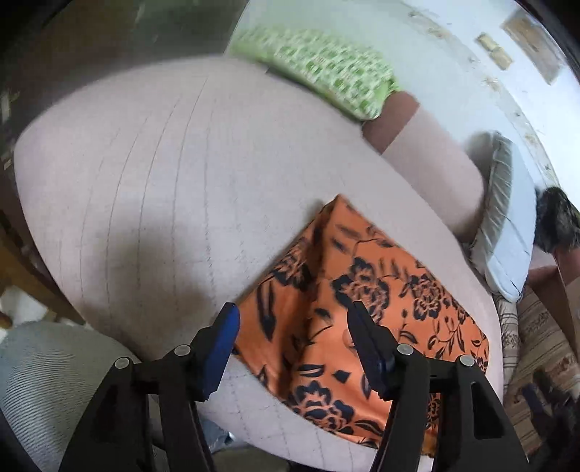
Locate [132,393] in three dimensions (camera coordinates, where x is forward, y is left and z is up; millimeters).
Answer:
(49, 53, -52)

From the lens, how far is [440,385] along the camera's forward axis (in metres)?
0.06

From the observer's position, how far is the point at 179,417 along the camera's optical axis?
4.3 cm

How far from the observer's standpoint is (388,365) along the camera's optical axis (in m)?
0.07

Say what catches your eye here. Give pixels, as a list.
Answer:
- folded orange flowered cloth [366,309]
- pale quilted cushion [152,174]

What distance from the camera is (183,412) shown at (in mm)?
45

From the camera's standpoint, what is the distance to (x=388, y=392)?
0.203 feet

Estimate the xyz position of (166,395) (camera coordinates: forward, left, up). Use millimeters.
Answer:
(50, 38, -48)

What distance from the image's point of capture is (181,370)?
0.06 m

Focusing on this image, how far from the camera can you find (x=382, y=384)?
6.6cm

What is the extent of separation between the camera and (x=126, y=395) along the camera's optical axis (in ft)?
0.15
